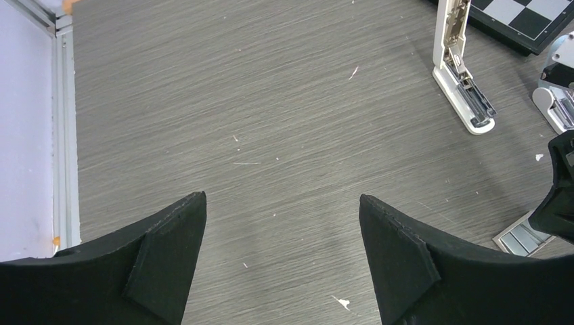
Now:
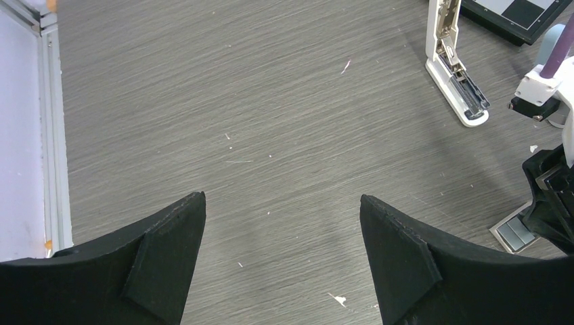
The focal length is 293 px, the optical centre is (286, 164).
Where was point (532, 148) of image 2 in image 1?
[538, 157]
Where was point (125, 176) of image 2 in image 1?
[134, 175]
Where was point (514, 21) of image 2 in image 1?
[520, 31]
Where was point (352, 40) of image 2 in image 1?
[361, 47]
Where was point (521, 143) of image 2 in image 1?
[526, 152]
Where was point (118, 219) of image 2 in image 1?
[125, 217]
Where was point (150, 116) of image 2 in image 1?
[160, 116]
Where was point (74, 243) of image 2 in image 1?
[81, 240]
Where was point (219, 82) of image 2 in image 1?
[229, 85]
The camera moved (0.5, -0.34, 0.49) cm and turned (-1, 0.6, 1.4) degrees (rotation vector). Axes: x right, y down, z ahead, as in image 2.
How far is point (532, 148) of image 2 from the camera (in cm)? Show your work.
Match in image 1: (538, 157)
Lens distortion: small
Without the rotation = (538, 157) rotated by (1, -0.6, -1.4) degrees = (533, 146)
Parallax in y = 146 - 148 = -2 px, too small to triangulate
Estimated depth ≈ 33.1 cm
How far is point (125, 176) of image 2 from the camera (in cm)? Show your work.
Match in image 1: (134, 175)
Lens distortion: small
Without the rotation = (134, 175) rotated by (1, -0.6, -1.4) degrees = (130, 174)
Parallax in x = 130 - 125 = 5 px, too small to triangulate
Estimated depth ≈ 40.5 cm
